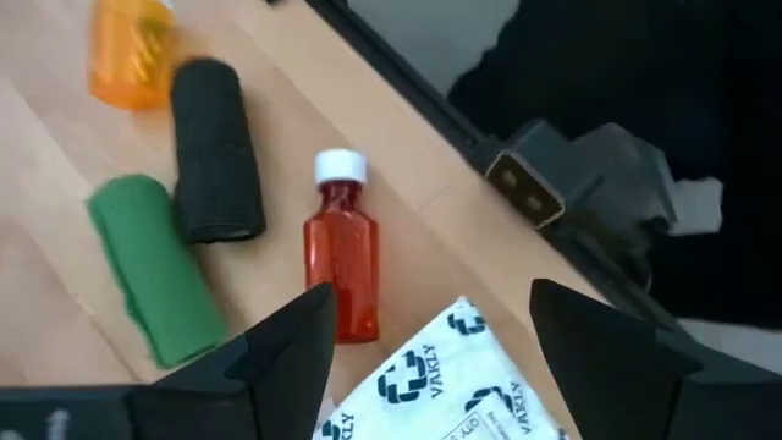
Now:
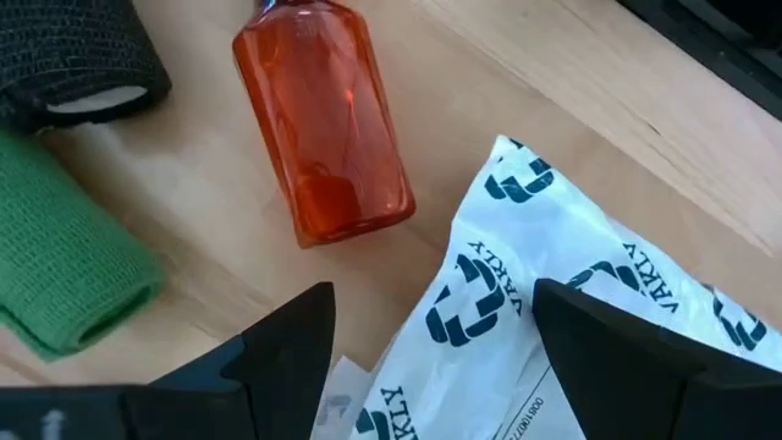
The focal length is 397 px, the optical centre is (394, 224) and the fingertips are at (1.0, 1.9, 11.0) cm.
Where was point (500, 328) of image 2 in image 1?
[419, 402]
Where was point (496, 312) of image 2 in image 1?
[419, 391]
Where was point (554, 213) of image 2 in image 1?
[478, 349]
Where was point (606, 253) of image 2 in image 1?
[500, 383]
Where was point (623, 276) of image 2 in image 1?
[506, 401]
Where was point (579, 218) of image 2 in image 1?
[491, 357]
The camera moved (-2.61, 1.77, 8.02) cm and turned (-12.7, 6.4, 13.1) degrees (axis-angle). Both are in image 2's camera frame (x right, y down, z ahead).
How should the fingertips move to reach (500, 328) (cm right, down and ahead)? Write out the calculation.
Match in image 1: (419, 402)
Lens distortion: small
With the camera's turn undone = (419, 402) rotated by (12.7, -6.4, -13.1) degrees = (402, 300)
Shift in x = 402 − 500 = -98 px
Pixels from centre = 402 − 394 = 8 px
Depth = (focal length × move right − pixels from centre × move ahead) / shift = (397 × (-2.61) − 8 × 8.02) / (-98) = (-1036.17 − 64.16) / (-98) = -1100.33 / (-98) = 11.2 cm
Right of the camera = (x − centre x) × depth / focal length = (500 − 394) × 11.2 / 397 = 3.0 cm
Down from the camera = (y − centre y) × depth / focal length = (328 − 224) × 11.2 / 397 = 2.9 cm
From the fingertips = (right, down, depth) − fingertips = (3.0, 2.9, 11.2) − (1.0, 1.9, 11.0) = (2.0, 1.0, 0.2) cm
Between the fingers? maybe
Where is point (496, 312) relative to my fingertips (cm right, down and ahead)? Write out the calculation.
Match in image 1: (419, 391)
Lens distortion: small
With the camera's turn undone = (419, 391) rotated by (12.7, -6.4, -13.1) degrees = (400, 291)
Shift in x = 400 − 496 = -96 px
Pixels from centre = 400 − 394 = 6 px
Depth = (focal length × move right − pixels from centre × move ahead) / shift = (397 × (-2.61) − 6 × 8.02) / (-96) = (-1036.17 − 48.12) / (-96) = -1084.29 / (-96) = 11.3 cm
Right of the camera = (x − centre x) × depth / focal length = (496 − 394) × 11.3 / 397 = 2.9 cm
Down from the camera = (y − centre y) × depth / focal length = (312 − 224) × 11.3 / 397 = 2.5 cm
From the fingertips = (right, down, depth) − fingertips = (2.9, 2.5, 11.3) − (1.0, 1.9, 11.0) = (1.9, 0.6, 0.3) cm
Between the fingers? yes
